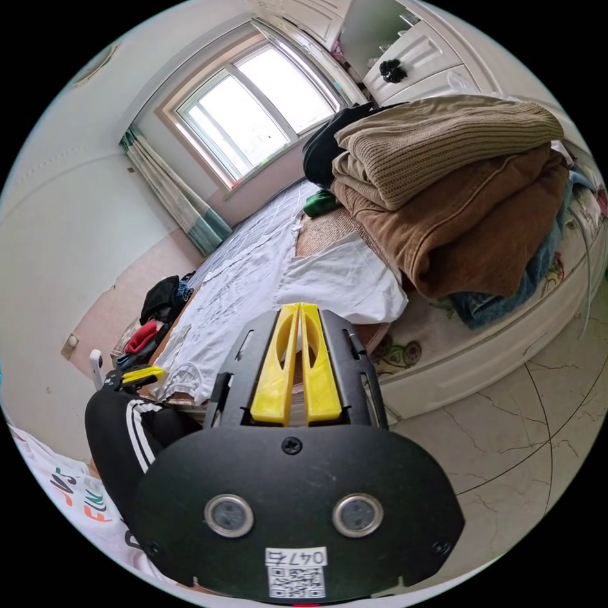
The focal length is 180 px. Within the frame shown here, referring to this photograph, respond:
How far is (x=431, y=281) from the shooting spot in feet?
0.479

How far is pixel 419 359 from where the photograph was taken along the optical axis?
207 millimetres

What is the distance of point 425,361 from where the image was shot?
0.205 metres

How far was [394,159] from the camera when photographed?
0.495 feet

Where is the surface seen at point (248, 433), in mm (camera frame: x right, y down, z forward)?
(-18, 40, 47)

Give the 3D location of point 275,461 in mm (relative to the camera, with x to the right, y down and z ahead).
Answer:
(-8, 45, 40)

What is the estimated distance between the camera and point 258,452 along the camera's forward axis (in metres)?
0.042

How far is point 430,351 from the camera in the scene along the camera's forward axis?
20.3cm

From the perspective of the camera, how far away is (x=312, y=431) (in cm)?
4.8

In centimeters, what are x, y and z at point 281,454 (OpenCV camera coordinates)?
(-0.7, 4.4, 4.2)

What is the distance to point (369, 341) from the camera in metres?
0.226

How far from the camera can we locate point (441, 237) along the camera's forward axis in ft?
0.425
